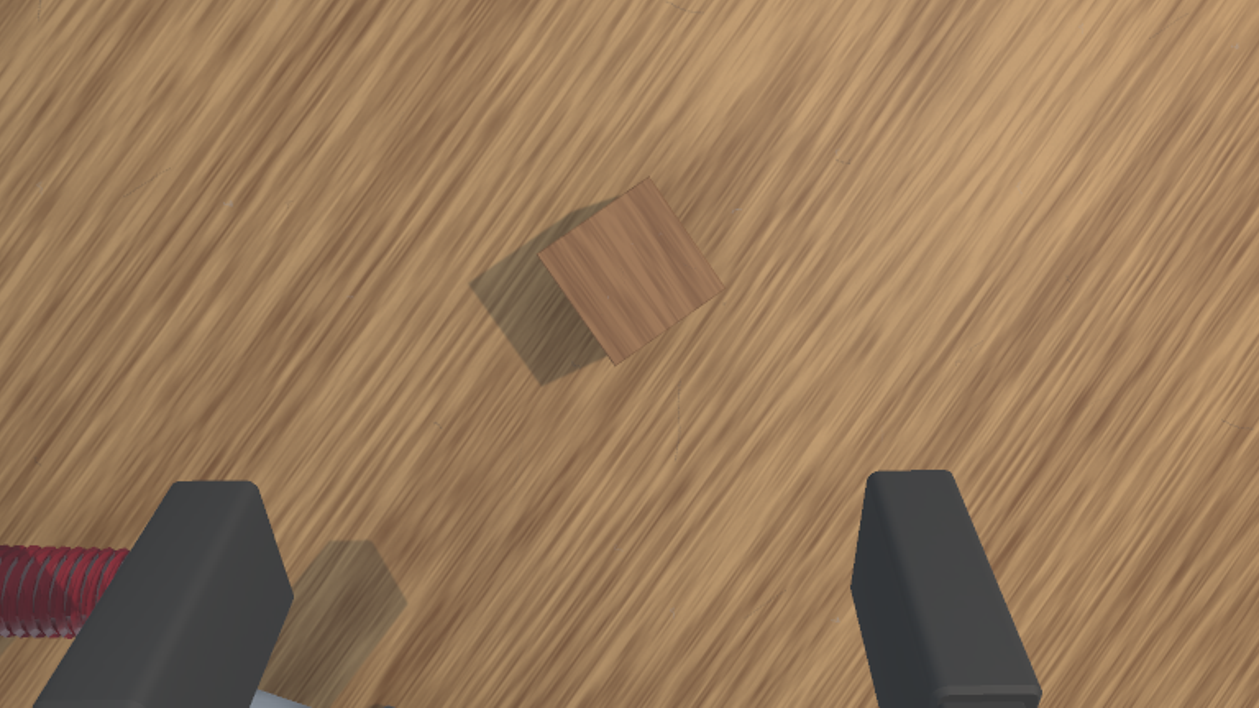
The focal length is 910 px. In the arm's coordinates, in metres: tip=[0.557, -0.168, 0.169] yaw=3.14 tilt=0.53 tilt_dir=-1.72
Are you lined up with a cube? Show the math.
Cube: at (631, 271)
Where the gripper would land: (571, 390)
Error right in the picture ~ 0.014 m
Error up in the picture ~ 0.031 m
Picture right, in the arm's axes = (cos(yaw), sin(yaw)) = (cos(3.14), sin(3.14)) = (-1.000, 0.002)
Picture up, in the arm's axes = (-sin(yaw), cos(yaw)) = (-0.002, -1.000)
Move = error right * picture right + error up * picture up = 0.014 * (-1.000, 0.002) + 0.031 * (-0.002, -1.000) = (-0.014, -0.031) m
New position = tip + move = (0.557, -0.168) + (-0.014, -0.031) = (0.543, -0.199) m
Length of the move = sqrt((-0.014)**2 + (-0.031)**2) = 0.034 m
Lined up (within 0.02 m)? 0.034 >= 0.02, so no
